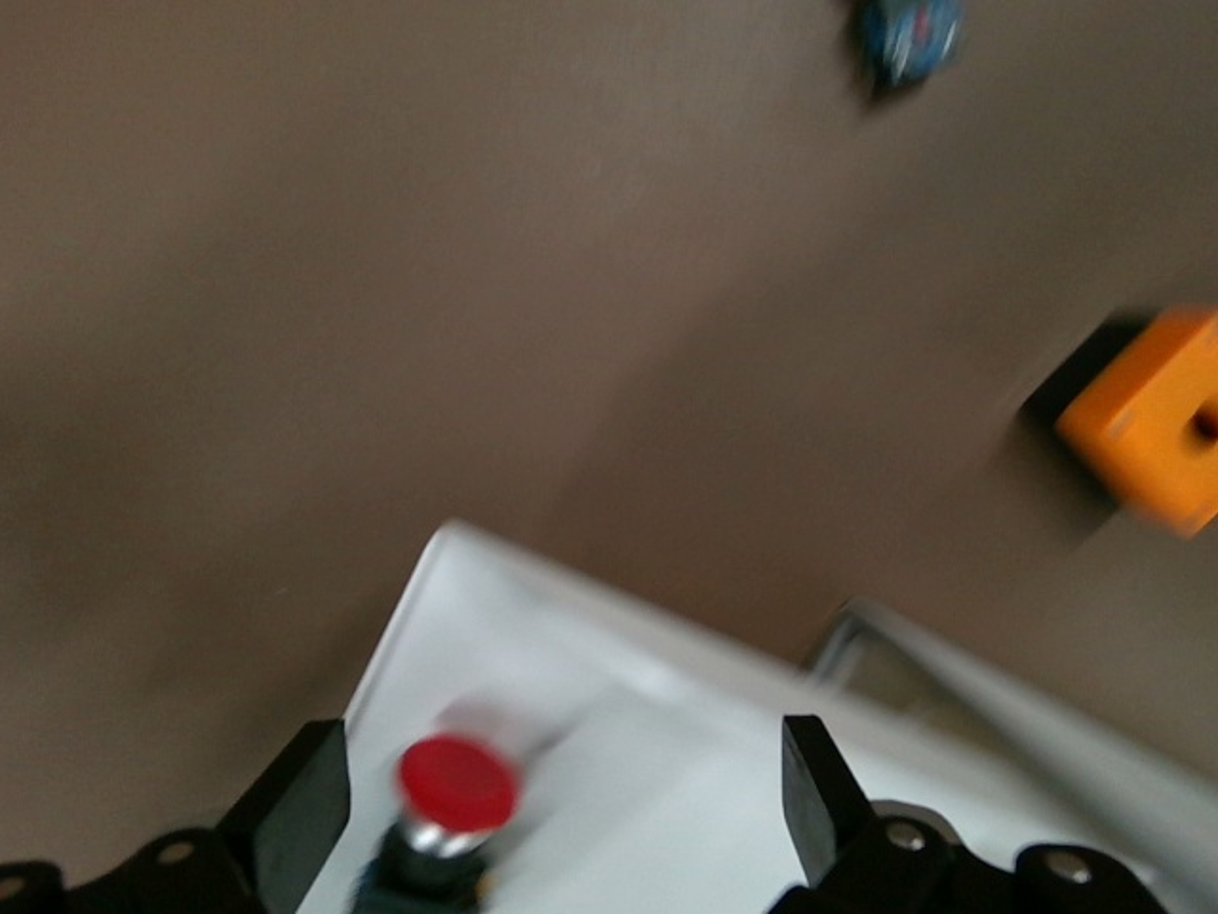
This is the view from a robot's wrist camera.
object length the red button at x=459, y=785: 3.8 cm
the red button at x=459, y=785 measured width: 2.6 cm
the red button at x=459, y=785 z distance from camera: 22.7 cm
